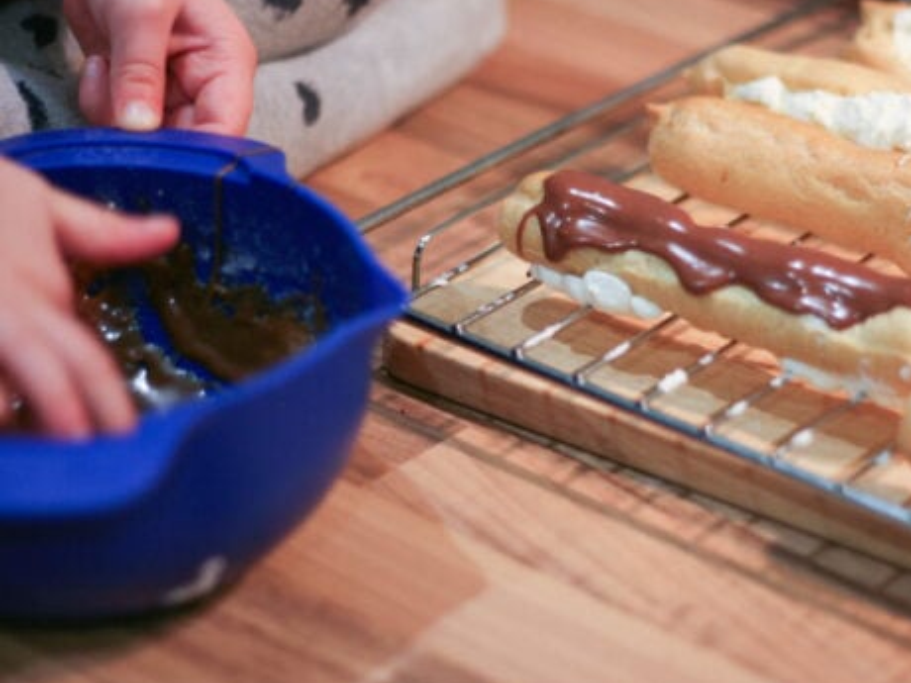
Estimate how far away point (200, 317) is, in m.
0.70
